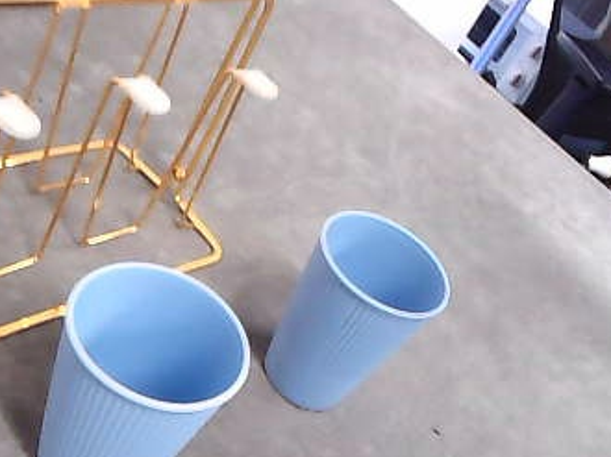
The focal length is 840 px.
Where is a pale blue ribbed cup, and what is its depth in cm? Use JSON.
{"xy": [150, 359], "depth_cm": 41.9}
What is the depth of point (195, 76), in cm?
74.3
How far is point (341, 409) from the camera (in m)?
0.538
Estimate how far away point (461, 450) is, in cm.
55.9
